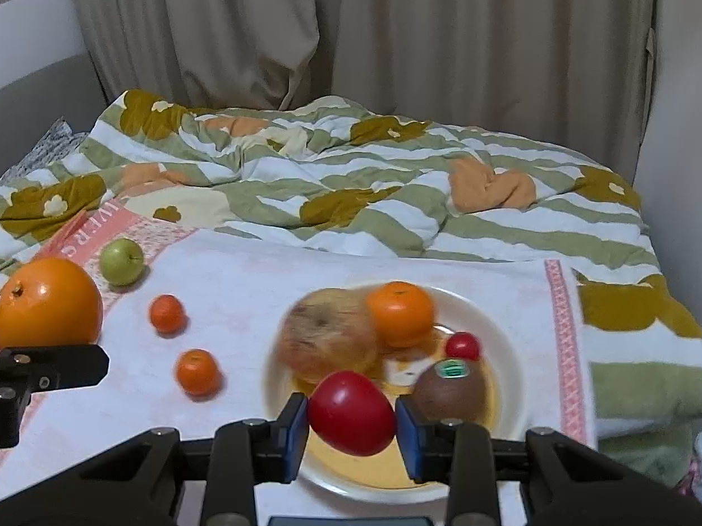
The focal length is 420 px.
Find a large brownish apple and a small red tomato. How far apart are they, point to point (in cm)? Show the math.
Large brownish apple: pixel (328, 341), depth ≈ 28.2 cm
Small red tomato: pixel (463, 345), depth ≈ 32.0 cm
Offset in the image plane ≈ 10.4 cm
Depth offset = 32.0 - 28.2 = 3.8 cm
Distance = sqrt(offset in the image plane^2 + depth offset^2) = sqrt(10.4^2 + 3.8^2) = 11.1 cm
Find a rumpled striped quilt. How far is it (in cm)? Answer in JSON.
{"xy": [345, 184], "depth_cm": 96.6}
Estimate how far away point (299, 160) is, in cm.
112.3
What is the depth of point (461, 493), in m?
0.067
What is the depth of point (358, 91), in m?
1.384
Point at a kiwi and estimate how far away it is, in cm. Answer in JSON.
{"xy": [448, 395], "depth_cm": 27.0}
